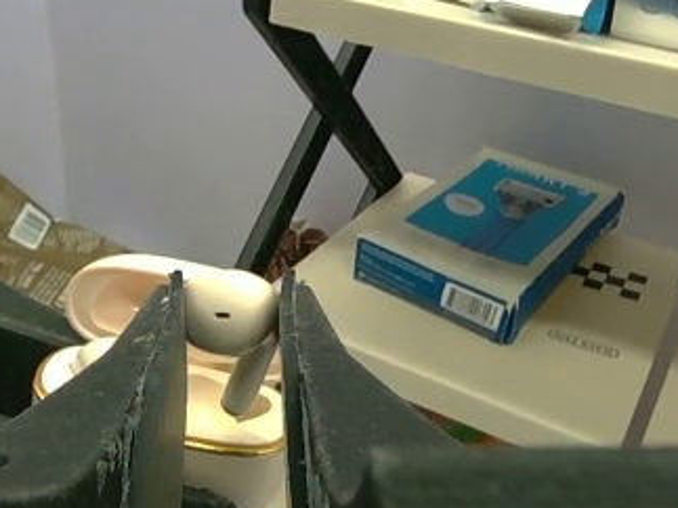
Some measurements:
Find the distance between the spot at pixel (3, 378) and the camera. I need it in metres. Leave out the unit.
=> 0.182
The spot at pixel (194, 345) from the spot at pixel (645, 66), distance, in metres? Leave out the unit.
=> 0.271
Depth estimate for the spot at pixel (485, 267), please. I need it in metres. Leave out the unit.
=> 0.531
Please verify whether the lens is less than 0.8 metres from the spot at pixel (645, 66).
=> Yes
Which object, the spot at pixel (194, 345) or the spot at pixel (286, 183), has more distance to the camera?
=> spot at pixel (286, 183)
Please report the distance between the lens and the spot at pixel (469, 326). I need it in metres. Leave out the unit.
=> 0.519
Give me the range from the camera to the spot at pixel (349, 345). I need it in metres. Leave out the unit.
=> 0.498
